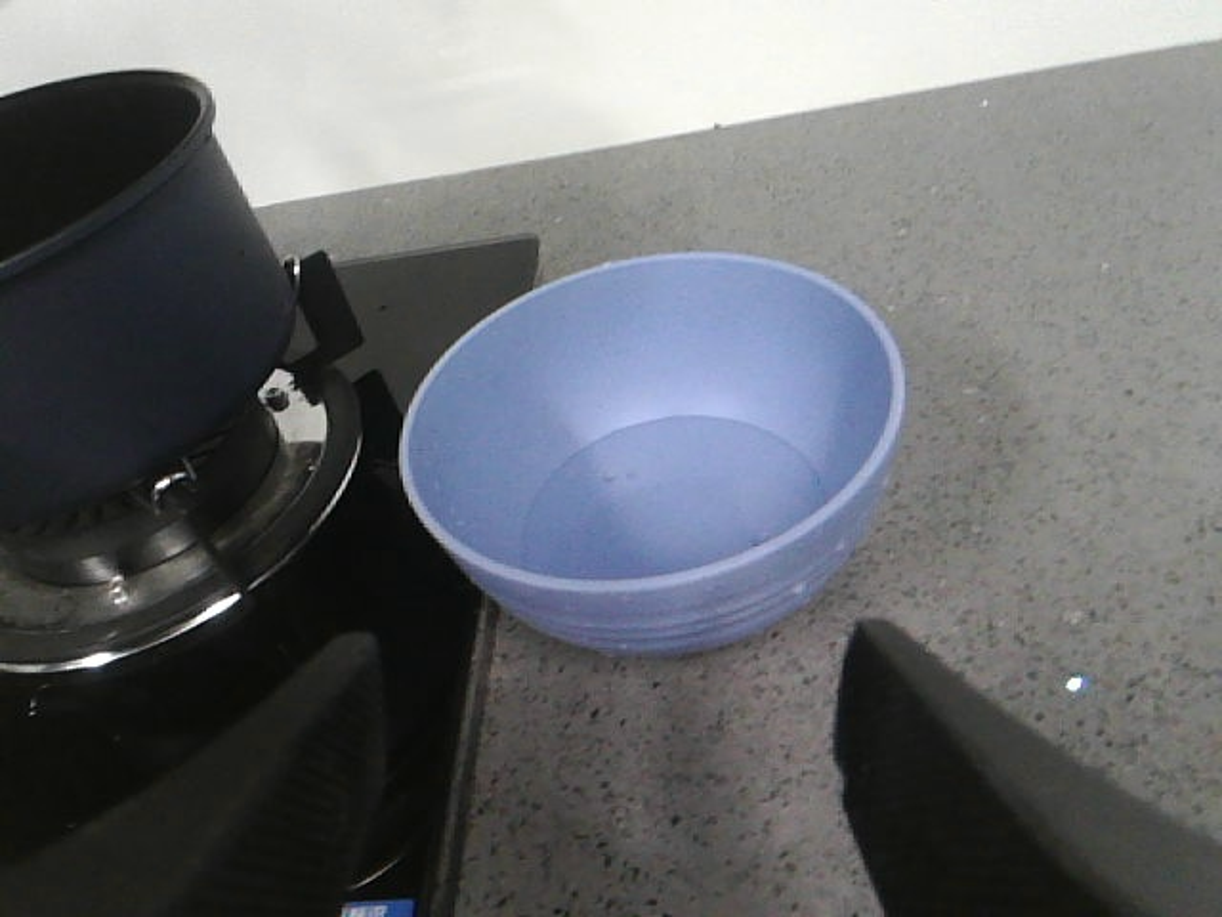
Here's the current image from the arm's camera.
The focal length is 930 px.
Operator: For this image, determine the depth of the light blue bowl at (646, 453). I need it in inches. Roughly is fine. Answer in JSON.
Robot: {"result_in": 14}
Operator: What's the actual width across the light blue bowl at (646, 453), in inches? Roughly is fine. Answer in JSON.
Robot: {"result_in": 6}
